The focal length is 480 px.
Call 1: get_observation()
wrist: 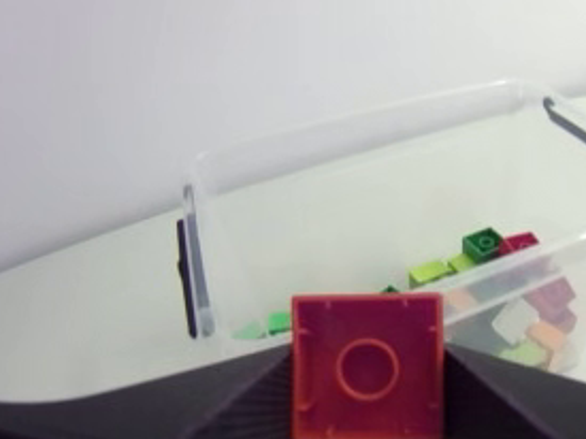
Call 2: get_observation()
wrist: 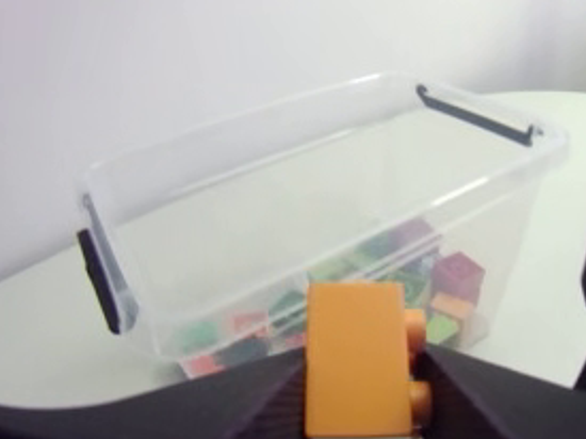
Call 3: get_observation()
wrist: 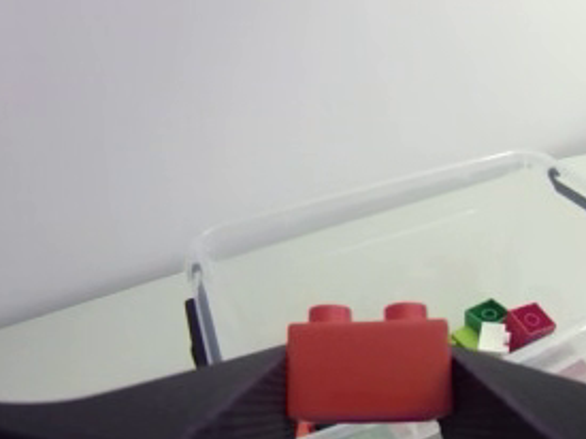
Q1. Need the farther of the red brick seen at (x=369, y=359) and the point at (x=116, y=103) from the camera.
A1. The point at (x=116, y=103).

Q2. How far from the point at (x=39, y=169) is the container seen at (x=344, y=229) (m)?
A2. 0.368 m.

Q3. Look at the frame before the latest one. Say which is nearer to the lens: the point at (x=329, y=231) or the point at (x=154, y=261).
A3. The point at (x=154, y=261).

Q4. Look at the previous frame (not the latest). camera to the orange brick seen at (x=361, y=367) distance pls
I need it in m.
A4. 0.088 m.

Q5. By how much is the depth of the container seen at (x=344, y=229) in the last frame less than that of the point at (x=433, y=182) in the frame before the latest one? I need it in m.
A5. 0.066 m.

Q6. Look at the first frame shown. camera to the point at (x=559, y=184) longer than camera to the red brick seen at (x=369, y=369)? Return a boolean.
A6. True

